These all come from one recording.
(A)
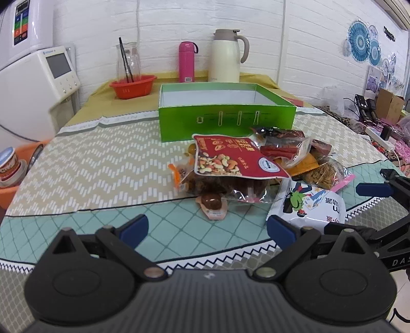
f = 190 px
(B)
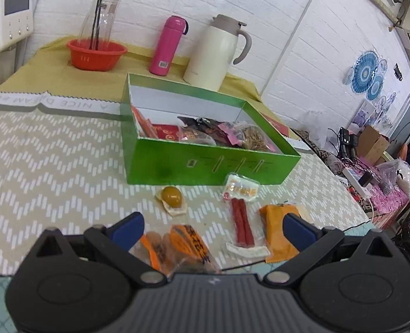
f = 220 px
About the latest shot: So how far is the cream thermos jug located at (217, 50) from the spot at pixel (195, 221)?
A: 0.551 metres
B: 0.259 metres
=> A
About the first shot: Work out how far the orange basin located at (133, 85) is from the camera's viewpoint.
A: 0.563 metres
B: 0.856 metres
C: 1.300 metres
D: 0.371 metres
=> A
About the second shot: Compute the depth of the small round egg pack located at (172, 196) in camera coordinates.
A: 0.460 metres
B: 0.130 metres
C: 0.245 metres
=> C
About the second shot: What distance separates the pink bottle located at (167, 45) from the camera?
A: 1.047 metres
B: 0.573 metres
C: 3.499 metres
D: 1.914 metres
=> B
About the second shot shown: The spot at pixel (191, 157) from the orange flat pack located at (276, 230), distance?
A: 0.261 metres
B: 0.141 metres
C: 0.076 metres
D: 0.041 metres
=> B
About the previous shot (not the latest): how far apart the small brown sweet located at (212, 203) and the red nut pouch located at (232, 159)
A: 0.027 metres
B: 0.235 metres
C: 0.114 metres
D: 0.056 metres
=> D
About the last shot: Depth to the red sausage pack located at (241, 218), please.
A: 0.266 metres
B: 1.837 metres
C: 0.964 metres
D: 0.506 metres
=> A
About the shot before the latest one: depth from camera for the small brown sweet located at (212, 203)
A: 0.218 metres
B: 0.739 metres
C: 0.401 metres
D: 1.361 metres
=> A
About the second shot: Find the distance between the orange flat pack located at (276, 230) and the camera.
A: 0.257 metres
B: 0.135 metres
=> A
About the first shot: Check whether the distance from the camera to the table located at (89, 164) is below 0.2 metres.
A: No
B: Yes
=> A
